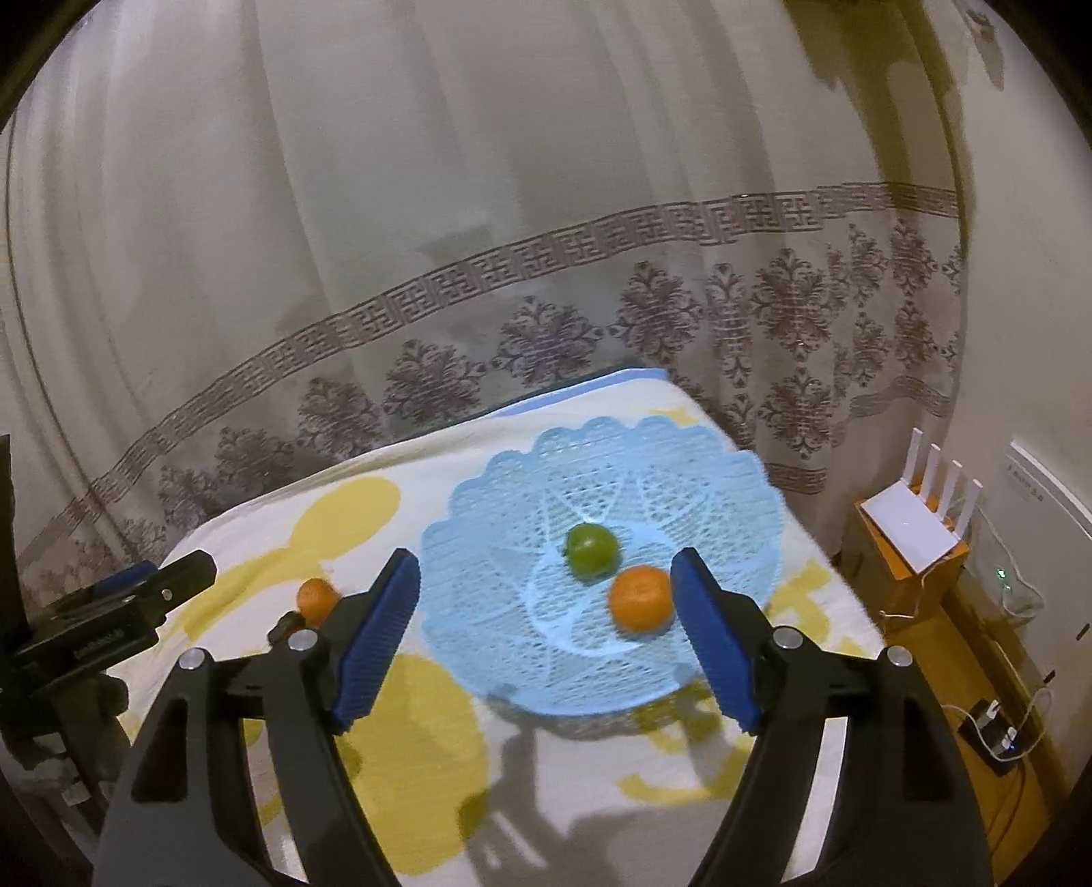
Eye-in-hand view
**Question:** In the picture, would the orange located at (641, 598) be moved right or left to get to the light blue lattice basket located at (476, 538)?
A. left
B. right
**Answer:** A

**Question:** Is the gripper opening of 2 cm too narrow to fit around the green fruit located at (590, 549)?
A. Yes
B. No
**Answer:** A

